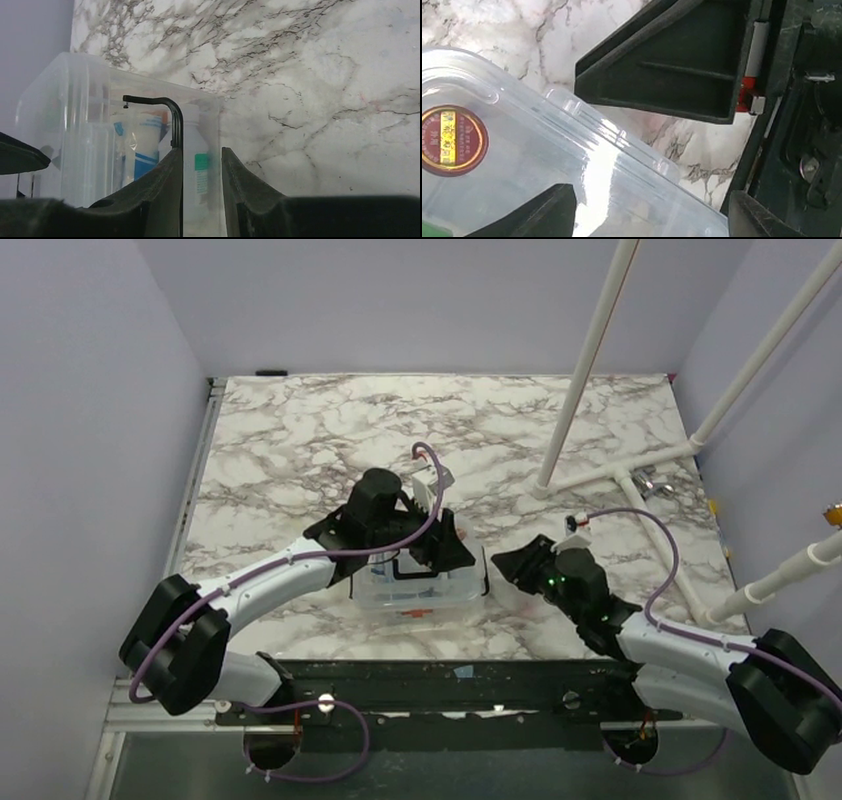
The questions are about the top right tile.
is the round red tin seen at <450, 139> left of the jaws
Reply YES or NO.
YES
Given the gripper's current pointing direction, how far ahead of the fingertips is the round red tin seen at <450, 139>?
0.013 m
